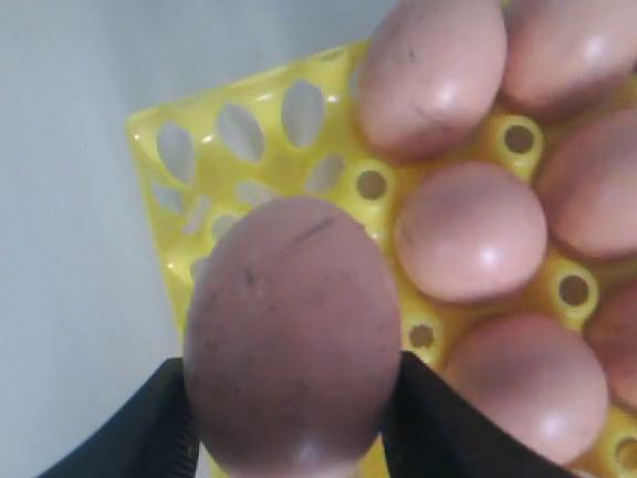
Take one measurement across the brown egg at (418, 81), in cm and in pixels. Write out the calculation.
Real span ≈ 4.1 cm
Edge pixels: (359, 81), (500, 81)
Apparent span = 500 - 359 = 141 px
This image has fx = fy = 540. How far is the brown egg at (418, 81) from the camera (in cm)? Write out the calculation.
Depth = focal length * real span / apparent span = 540 * 4.1 / 141 = 15.7 cm
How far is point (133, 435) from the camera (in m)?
0.085
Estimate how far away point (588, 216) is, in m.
0.159
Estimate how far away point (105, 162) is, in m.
0.228
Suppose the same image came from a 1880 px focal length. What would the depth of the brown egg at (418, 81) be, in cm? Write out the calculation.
Depth = focal length * real span / apparent span = 1880 * 4.1 / 141 = 54.7 cm
